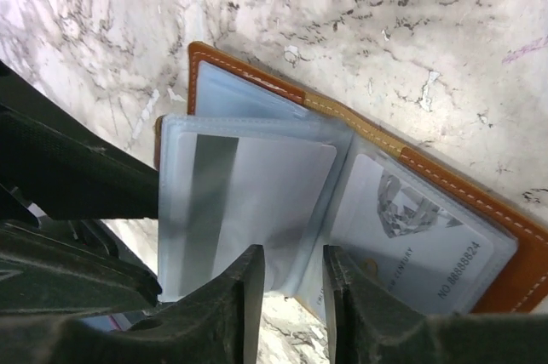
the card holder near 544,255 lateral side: right
